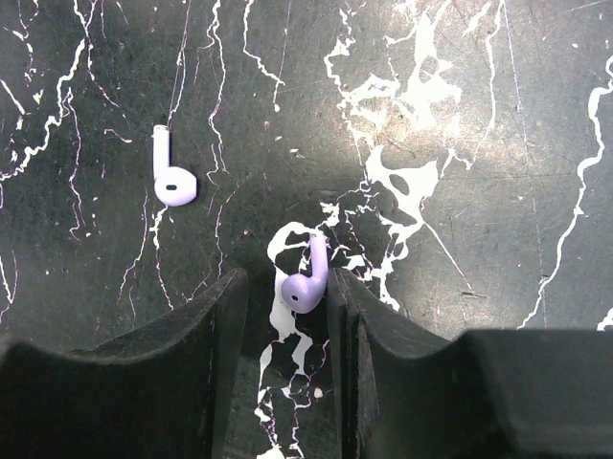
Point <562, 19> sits 13 centimeters from the camera.
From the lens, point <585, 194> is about 14 centimeters away.
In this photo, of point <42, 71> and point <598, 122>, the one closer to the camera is point <598, 122>.
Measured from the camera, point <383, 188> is 15 centimeters away.
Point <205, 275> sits 16 centimeters from the camera.
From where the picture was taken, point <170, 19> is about 15 centimeters away.
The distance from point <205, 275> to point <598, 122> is 16 centimeters.
